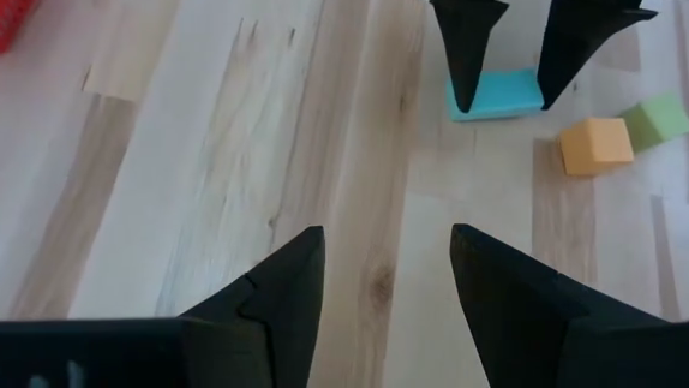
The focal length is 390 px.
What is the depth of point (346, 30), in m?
0.282
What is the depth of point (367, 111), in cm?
26.6
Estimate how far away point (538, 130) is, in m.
0.278
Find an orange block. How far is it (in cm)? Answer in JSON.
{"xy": [594, 142], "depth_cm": 24.7}
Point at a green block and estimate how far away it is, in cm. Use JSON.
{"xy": [655, 118], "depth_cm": 25.8}
